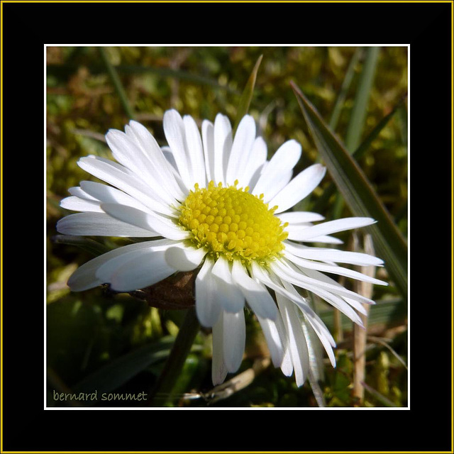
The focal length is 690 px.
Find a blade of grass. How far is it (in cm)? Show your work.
Pixel: (359, 193)
Endpoints: (293, 84), (406, 299)
Apparent size = √((406 - 293)² + (299 - 84)²) = 243 px
Real size ≈ 1.9 cm
Depth = focal length × real size / apparent size = 690 × 1.9 / 243 = 5.4 cm
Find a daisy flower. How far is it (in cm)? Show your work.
Pixel: (218, 235)
Endpoints: (82, 158), (360, 320)
Apparent size = √((360 - 82)² + (320 - 158)²) = 322 px
Real size ≈ 2.1 cm
Depth = focal length × real size / apparent size = 690 × 2.1 / 322 = 4.5 cm
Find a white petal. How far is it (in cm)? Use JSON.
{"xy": [312, 281], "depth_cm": 4.4}
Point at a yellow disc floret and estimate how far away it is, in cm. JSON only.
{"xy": [232, 223], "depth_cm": 4.6}
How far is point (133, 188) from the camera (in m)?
0.046
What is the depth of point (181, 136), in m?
0.052
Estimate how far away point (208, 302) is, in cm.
3.9
